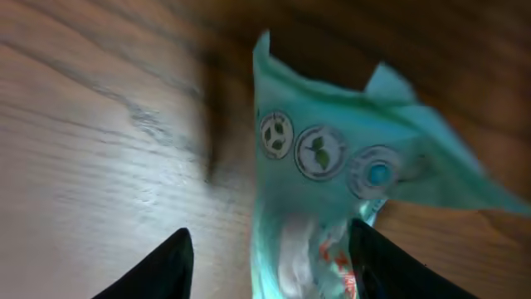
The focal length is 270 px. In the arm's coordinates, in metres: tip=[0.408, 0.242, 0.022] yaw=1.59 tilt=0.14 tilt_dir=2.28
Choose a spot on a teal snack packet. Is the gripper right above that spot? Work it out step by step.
Teal snack packet: at (332, 158)
Spot straight below the gripper: (256, 204)
Offset right in the picture ≈ 0.029 m
Offset up in the picture ≈ 0.026 m
Picture right, in the arm's axes = (cos(yaw), sin(yaw)) = (cos(1.59), sin(1.59)) = (-0.019, 1.000)
Picture up, in the arm's axes = (-sin(yaw), cos(yaw)) = (-1.000, -0.019)
Move = offset right × picture right + offset up × picture up = 0.029 × (-0.019, 1.000) + 0.026 × (-1.000, -0.019) = (-0.027, 0.029) m
New position = tip + move = (0.408, 0.242) + (-0.027, 0.029) = (0.381, 0.271) m
Length of the move = √((-0.027)² + 0.029²) = 0.040 m
Lined up (within 0.02 m)? 0.040 ≥ 0.02, so no
